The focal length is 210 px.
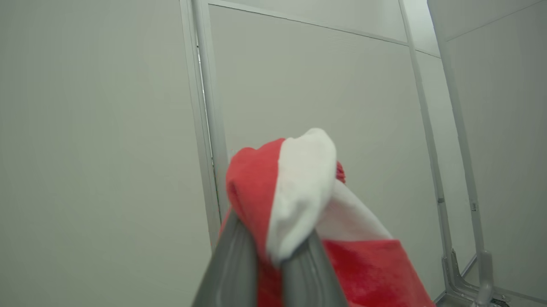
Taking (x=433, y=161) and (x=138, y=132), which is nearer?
(x=138, y=132)

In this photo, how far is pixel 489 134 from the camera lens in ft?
2.299

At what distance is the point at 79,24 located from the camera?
403 millimetres

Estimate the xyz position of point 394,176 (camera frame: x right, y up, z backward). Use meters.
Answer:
(0.458, -0.107, -0.783)

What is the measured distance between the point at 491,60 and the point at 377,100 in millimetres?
389

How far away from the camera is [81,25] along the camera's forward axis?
405 mm

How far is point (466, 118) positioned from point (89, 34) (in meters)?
1.138

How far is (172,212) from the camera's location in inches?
17.96

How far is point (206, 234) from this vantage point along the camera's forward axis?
48.6 cm

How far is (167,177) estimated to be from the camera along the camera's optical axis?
0.459m

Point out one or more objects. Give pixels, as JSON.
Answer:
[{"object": "garment", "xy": [295, 196]}]

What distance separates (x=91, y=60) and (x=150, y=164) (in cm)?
24.4

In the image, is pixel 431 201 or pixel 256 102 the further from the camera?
pixel 431 201

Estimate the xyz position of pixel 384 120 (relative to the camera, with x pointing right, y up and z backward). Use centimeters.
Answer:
(42.1, 10.6, -78.7)

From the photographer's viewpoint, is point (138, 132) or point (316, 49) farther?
point (316, 49)

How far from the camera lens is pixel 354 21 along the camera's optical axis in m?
0.771

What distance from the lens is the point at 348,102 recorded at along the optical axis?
715 millimetres

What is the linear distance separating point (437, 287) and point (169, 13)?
57.80 inches
